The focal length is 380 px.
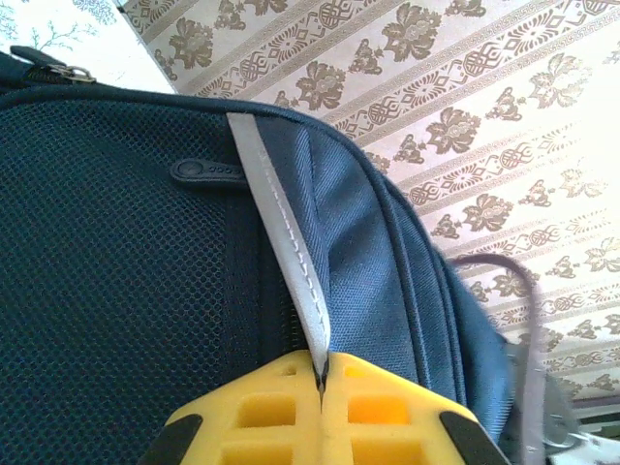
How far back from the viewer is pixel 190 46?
1.773ft

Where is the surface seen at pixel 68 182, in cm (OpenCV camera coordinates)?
(-7.1, -1.5, 10.8)

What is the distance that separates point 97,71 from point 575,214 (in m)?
0.649

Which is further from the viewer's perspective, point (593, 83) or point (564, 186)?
point (564, 186)

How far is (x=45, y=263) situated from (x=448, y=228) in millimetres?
578

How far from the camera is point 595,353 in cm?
66.6

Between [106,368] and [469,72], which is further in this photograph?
[469,72]

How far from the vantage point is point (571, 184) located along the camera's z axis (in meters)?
0.528

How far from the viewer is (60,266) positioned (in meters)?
0.098

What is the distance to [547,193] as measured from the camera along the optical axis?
0.541 m

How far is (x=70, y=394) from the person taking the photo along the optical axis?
0.285 feet

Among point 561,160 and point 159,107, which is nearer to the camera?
point 159,107

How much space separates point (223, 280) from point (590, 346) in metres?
0.782

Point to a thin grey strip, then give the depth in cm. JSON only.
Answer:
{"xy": [282, 243], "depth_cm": 9.1}

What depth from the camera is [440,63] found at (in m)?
0.483

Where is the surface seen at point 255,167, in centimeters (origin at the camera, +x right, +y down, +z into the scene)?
(-1.6, -1.8, 10.3)

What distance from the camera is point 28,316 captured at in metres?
0.092

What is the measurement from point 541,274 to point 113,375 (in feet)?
2.194
